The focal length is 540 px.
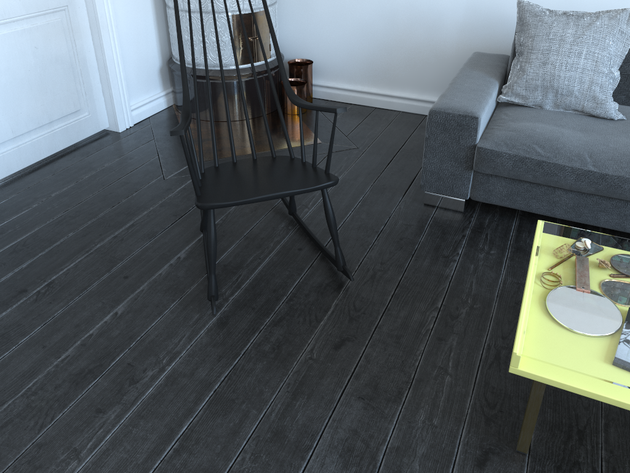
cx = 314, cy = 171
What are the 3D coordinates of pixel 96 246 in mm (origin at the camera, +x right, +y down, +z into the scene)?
(-915, 310, 2266)

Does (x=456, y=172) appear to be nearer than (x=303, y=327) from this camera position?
No

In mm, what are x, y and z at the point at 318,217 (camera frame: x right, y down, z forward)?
(15, 205, 2458)

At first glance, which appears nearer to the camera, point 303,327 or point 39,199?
point 303,327

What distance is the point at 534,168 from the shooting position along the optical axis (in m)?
2.20

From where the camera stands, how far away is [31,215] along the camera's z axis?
2.48 meters

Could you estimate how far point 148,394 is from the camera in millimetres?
1598

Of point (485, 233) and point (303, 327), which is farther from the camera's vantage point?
point (485, 233)

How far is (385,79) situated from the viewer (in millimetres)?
3597

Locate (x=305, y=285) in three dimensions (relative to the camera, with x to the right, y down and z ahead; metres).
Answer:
(-0.04, 0.43, 2.03)

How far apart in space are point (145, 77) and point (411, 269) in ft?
7.32

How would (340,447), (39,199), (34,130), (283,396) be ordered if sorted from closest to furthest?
(340,447) < (283,396) < (39,199) < (34,130)

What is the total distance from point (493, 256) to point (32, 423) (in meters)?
1.69

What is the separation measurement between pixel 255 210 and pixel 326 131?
0.99 m

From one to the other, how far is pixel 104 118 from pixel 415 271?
2.18 metres

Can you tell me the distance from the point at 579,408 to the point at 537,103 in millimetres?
1442

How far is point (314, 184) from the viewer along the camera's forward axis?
6.29 ft

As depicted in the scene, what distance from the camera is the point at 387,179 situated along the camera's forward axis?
2.77 metres

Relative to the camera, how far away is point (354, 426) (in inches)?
59.0

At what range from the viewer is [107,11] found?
306 centimetres

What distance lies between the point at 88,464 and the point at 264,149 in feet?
6.32

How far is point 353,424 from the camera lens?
1.51 metres

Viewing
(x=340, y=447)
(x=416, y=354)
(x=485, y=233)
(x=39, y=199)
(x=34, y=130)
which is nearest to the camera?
(x=340, y=447)
